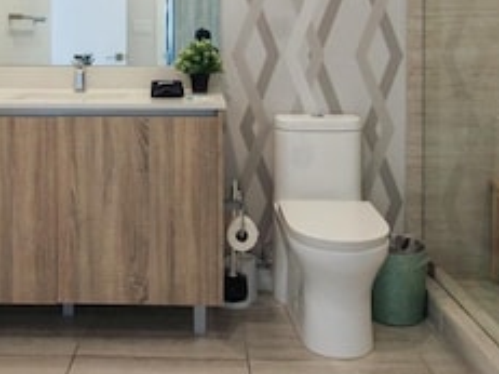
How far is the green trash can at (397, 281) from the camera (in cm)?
262.7
